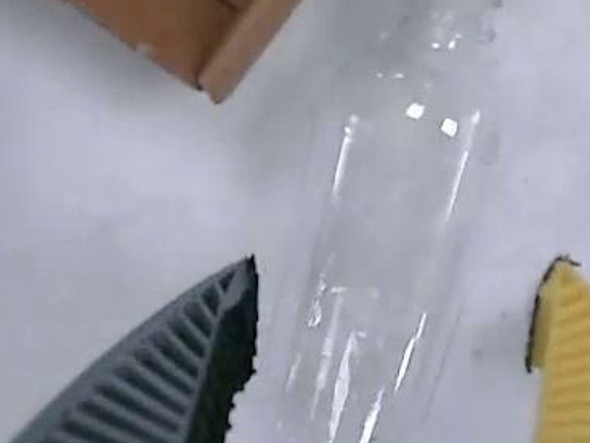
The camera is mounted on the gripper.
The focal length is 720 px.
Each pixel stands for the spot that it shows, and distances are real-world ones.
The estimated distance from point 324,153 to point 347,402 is 7 centimetres.
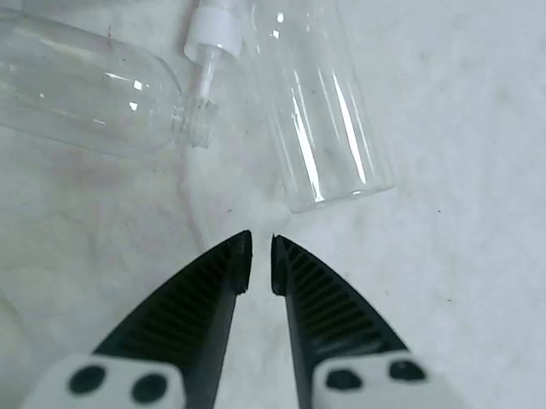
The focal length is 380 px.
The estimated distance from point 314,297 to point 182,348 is 4 centimetres.
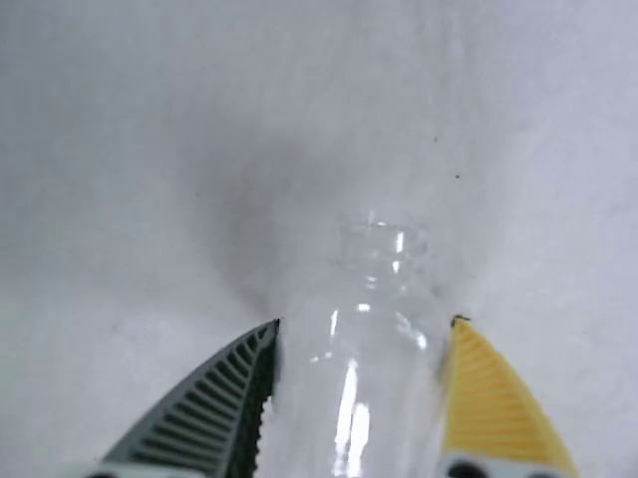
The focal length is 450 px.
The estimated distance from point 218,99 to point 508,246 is 9 centimetres.
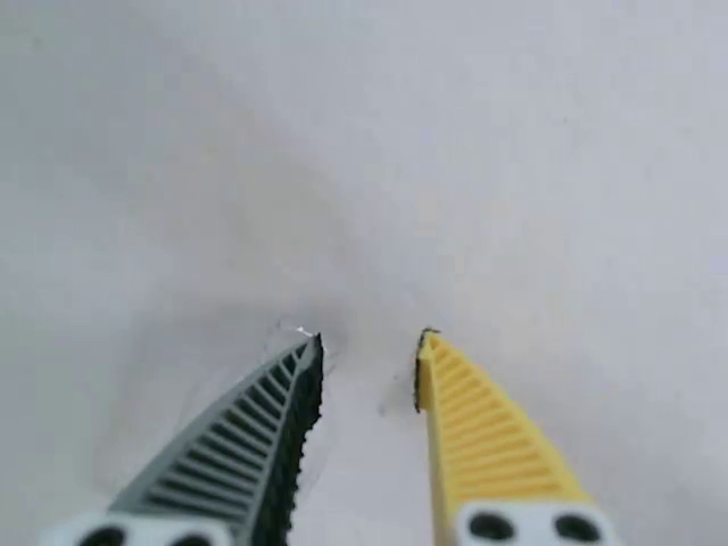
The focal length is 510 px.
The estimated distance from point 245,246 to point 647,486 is 15 centimetres.
